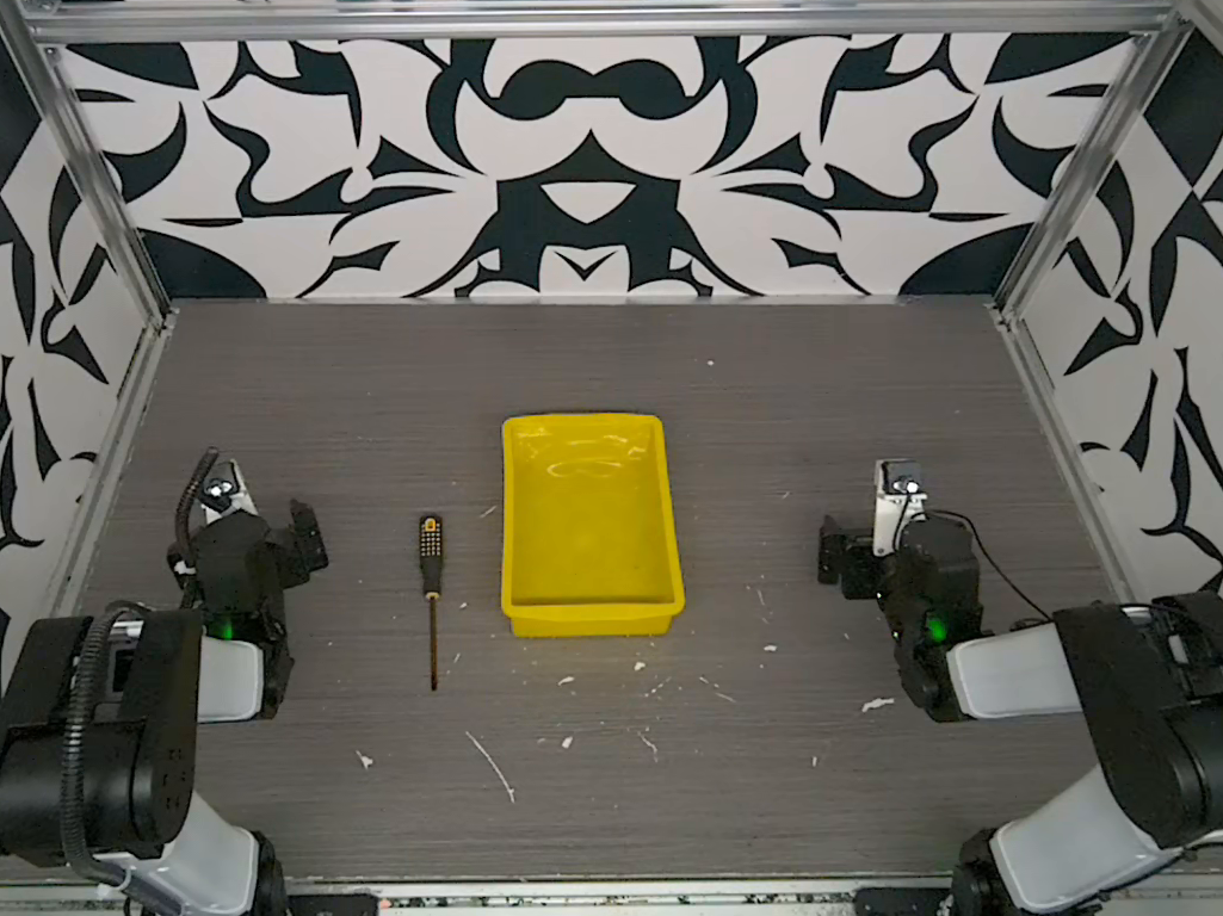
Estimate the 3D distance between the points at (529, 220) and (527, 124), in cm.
14.7
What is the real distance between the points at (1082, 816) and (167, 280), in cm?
119.0
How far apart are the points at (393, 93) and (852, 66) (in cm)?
52.2
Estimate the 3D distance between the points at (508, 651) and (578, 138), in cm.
60.5
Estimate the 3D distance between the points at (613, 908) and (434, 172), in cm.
82.1
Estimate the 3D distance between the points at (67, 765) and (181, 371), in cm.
85.1
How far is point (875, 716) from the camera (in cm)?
87.9
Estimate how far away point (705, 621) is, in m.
0.942
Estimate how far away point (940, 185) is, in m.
1.147
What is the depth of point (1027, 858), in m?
0.629
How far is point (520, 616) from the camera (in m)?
0.880
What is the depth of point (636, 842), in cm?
81.0
